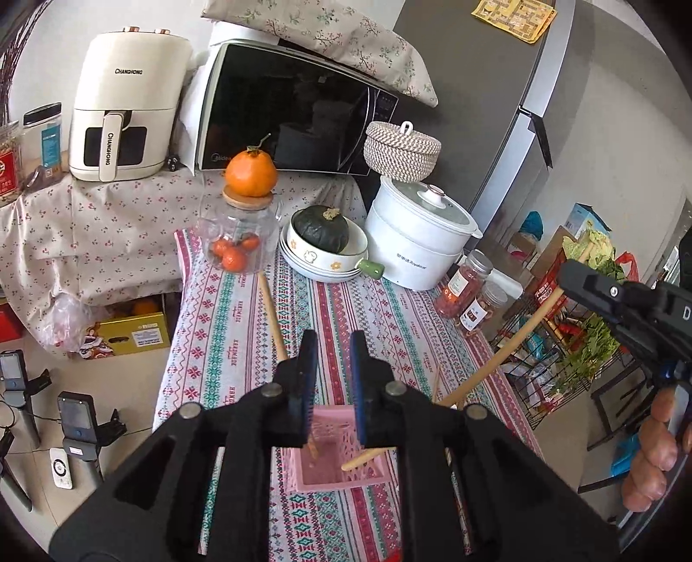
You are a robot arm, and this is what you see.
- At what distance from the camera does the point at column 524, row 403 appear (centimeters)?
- about 50.3 cm
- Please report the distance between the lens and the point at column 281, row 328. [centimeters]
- about 37.8 cm
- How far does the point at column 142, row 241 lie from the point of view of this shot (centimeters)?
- about 43.5 cm
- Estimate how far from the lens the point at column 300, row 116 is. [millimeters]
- about 470 mm
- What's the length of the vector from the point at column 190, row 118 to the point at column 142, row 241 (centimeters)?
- about 26.0 cm
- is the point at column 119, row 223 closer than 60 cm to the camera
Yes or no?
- yes
